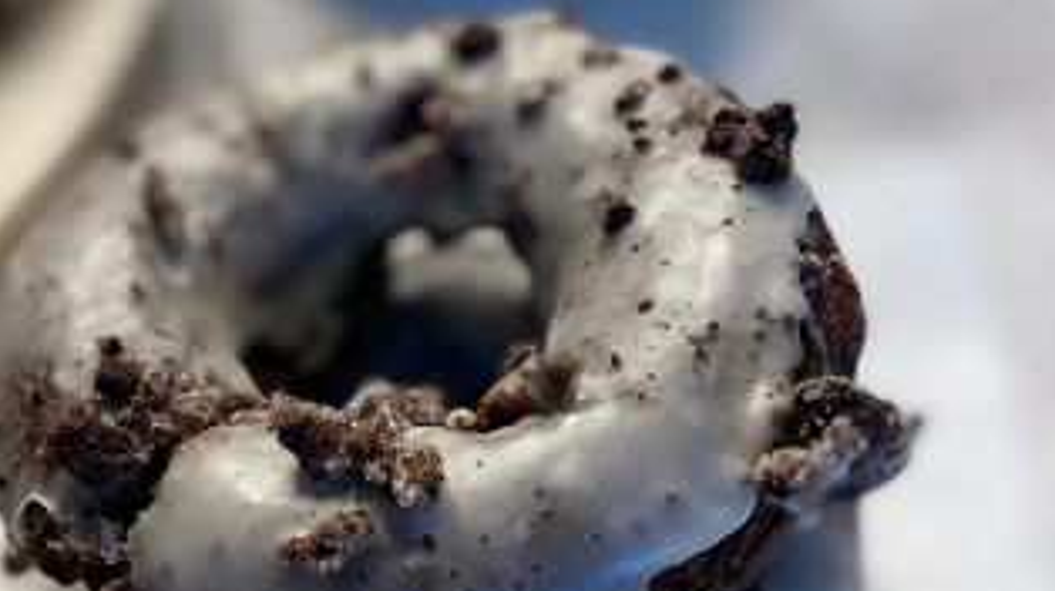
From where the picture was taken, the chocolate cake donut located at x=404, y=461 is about 259mm away.
